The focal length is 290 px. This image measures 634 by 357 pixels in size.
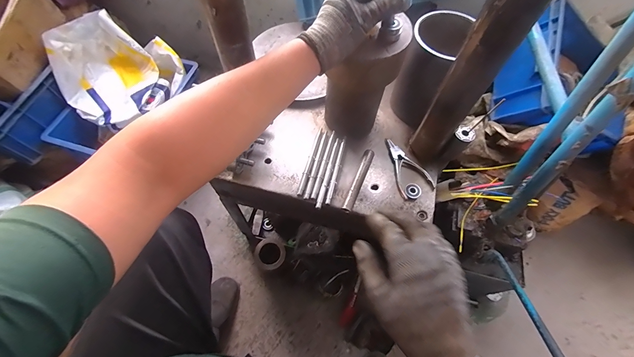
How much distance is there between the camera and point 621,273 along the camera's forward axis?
37.12 inches

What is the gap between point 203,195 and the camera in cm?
103.1

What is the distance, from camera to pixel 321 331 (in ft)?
2.805

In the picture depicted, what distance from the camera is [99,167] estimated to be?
27.3cm

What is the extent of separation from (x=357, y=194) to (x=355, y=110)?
0.175 m

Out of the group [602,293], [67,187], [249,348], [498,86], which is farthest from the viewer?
[602,293]

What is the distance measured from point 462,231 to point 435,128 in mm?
243

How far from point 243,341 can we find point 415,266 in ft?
2.439

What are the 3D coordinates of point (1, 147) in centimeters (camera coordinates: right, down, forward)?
(-79.2, -7.8, 73.4)

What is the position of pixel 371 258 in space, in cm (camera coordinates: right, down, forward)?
(5.7, 8.5, 30.9)

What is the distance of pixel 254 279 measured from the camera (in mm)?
904

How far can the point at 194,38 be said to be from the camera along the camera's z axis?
48.87 inches

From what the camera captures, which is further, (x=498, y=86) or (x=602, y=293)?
(x=602, y=293)

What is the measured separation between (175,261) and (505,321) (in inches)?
35.78

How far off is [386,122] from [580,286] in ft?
2.874

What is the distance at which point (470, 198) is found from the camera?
660mm

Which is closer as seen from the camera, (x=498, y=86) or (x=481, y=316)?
(x=498, y=86)

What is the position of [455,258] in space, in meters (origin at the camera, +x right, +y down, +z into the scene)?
(0.152, 0.087, 0.320)

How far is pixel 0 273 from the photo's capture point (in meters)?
0.202

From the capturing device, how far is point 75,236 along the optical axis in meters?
0.239

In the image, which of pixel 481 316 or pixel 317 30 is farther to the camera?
pixel 481 316

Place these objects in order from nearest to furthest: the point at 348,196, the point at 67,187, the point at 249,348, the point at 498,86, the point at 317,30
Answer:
the point at 67,187 < the point at 317,30 < the point at 348,196 < the point at 498,86 < the point at 249,348

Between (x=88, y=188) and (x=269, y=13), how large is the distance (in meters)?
1.036
